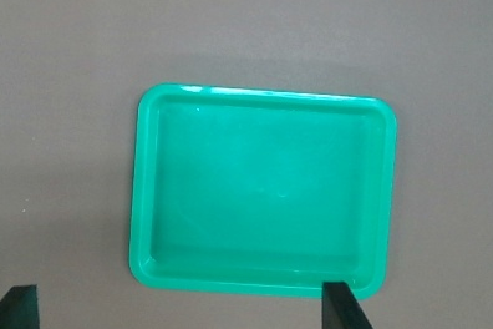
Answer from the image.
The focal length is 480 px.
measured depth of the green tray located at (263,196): 64.6 cm
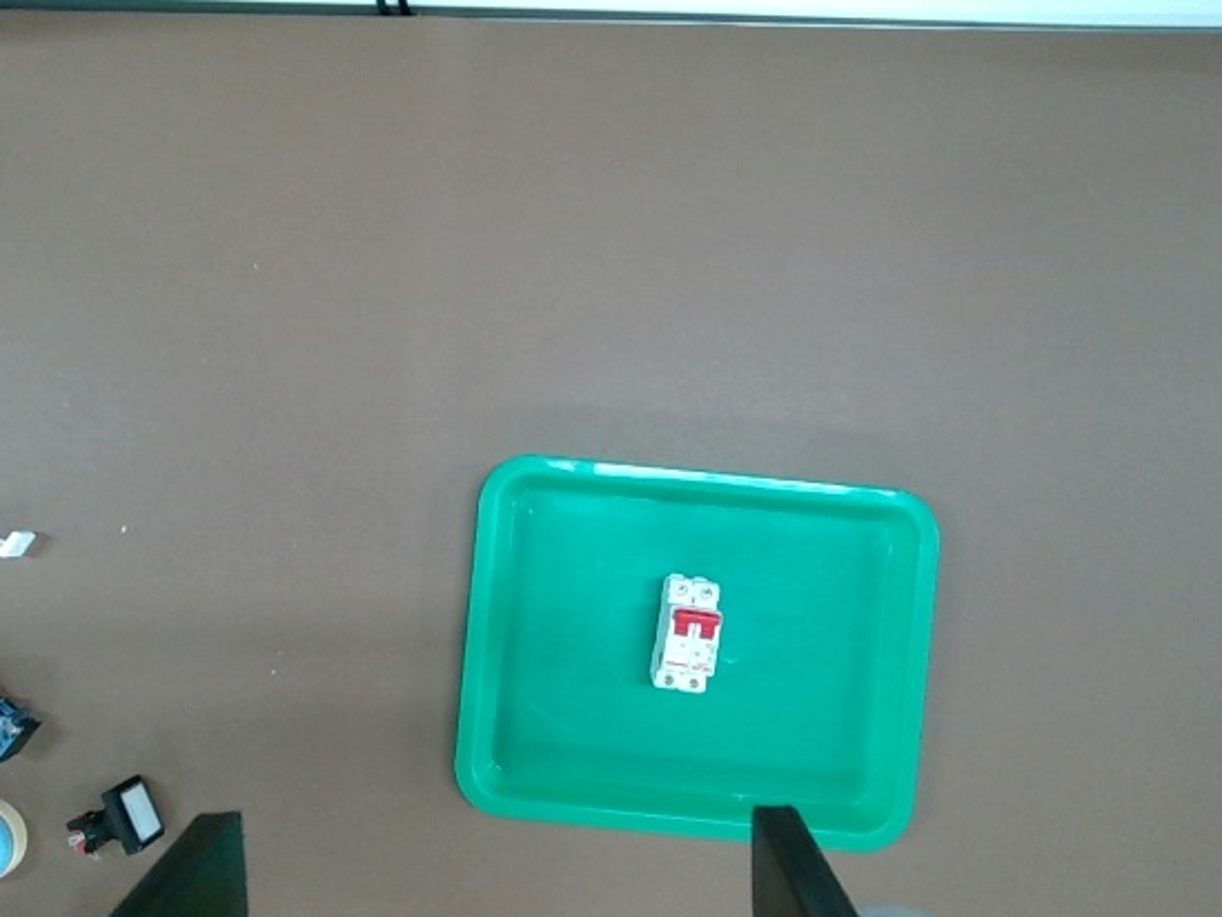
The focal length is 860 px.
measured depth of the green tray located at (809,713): 64.7 cm
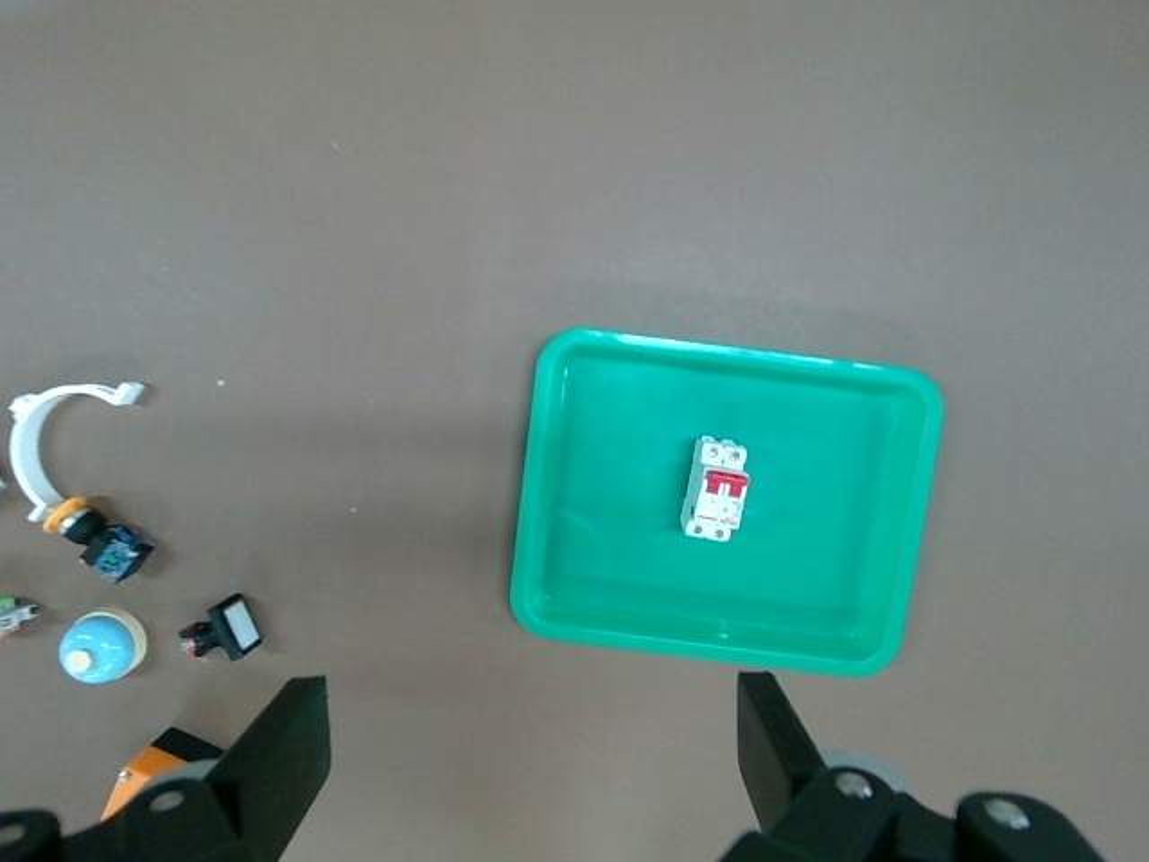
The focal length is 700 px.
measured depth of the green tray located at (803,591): 60.9 cm
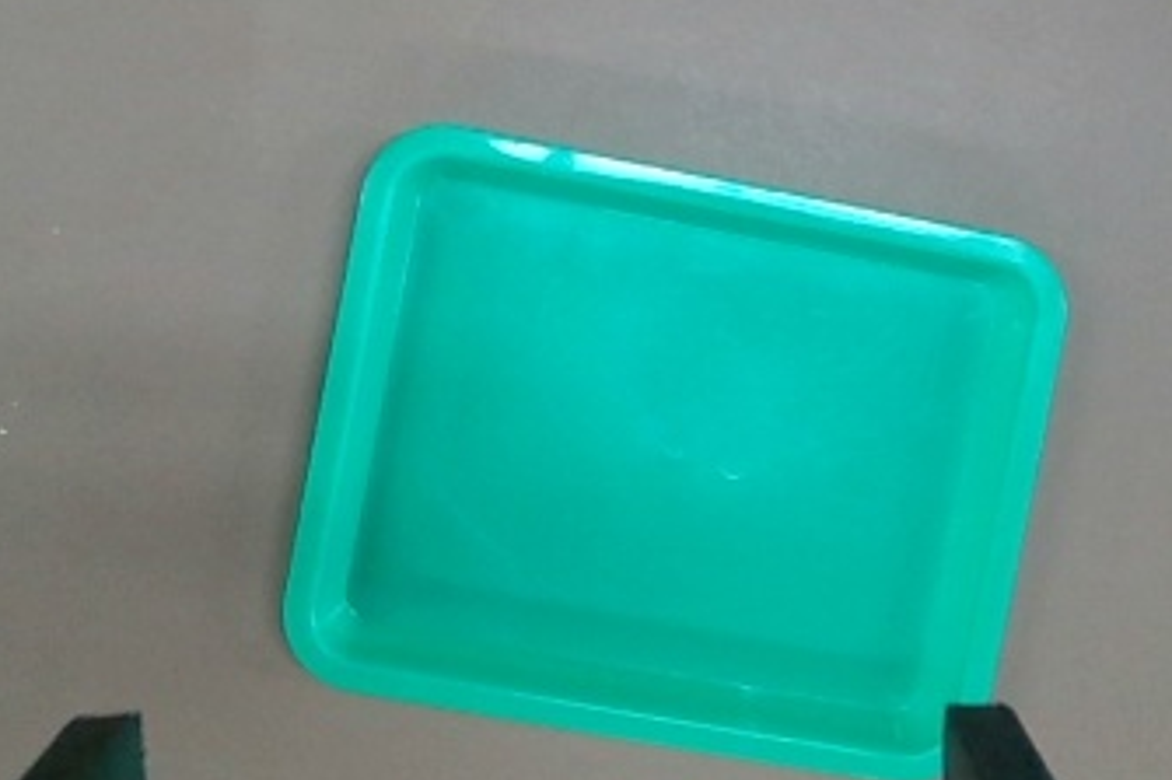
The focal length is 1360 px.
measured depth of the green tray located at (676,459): 65.3 cm
